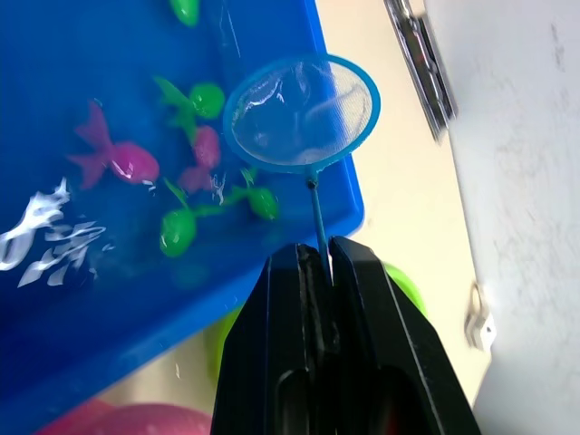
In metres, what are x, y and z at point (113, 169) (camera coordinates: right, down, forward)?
(-0.090, -0.023, 0.180)

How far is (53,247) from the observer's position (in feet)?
0.530

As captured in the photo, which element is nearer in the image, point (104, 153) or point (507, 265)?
point (104, 153)

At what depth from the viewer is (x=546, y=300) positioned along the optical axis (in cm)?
54.8

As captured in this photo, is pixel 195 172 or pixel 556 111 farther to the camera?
pixel 556 111

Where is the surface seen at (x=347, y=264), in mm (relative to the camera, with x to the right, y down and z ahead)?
(12, 10, 73)

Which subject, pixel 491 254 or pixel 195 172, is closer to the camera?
pixel 195 172

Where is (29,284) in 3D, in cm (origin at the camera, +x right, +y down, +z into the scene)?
(-11.5, 3.0, 15.5)

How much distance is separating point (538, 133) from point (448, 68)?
0.147m

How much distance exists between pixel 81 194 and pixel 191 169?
0.197 feet

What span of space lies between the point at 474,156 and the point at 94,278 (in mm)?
519

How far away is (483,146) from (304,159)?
1.447 ft

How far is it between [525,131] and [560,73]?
77mm

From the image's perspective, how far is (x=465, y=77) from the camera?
481 millimetres

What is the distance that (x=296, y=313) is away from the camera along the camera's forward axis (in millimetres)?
63

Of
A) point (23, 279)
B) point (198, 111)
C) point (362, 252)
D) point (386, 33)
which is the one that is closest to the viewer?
point (362, 252)

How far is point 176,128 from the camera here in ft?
0.667

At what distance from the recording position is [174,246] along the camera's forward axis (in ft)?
0.636

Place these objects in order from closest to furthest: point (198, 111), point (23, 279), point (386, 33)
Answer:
point (23, 279)
point (198, 111)
point (386, 33)

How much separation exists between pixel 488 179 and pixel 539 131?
0.299 ft

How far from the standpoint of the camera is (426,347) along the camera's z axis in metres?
0.061

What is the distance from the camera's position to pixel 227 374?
2.37 inches

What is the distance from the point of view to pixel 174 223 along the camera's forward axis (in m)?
0.195
